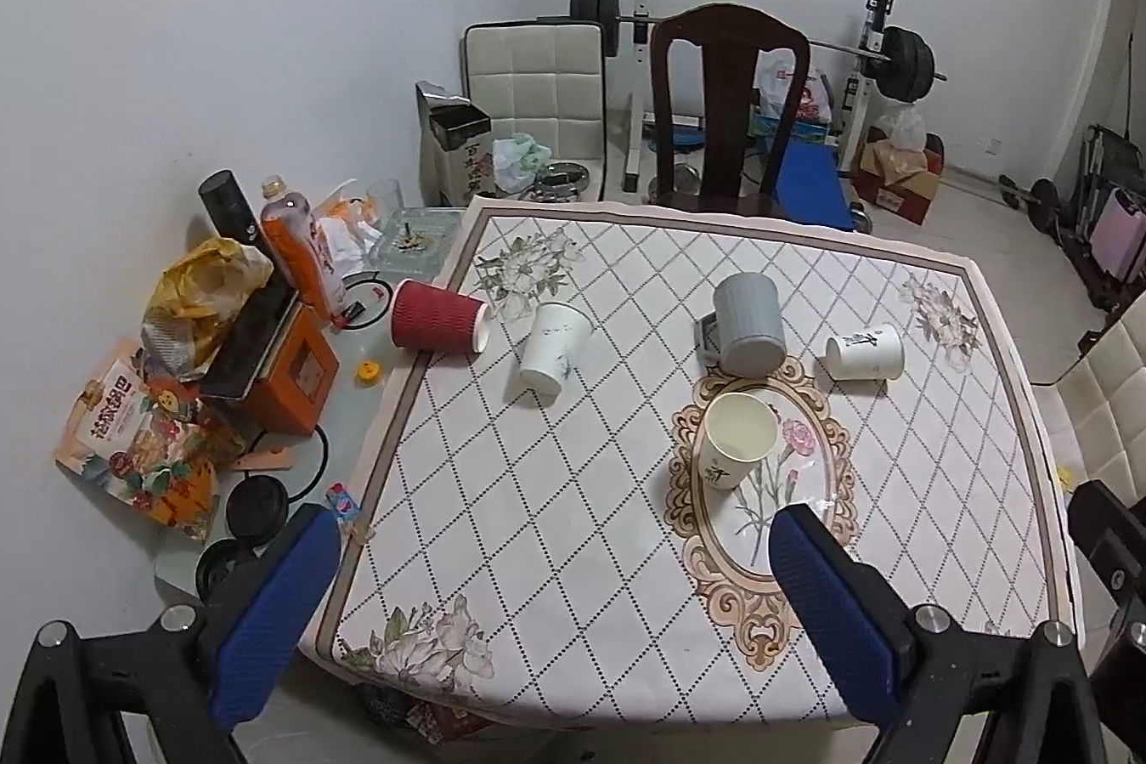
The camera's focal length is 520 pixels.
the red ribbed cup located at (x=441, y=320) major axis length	4.6 in
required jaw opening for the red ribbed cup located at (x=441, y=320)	2.9 in
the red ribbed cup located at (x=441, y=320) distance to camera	23.4 in
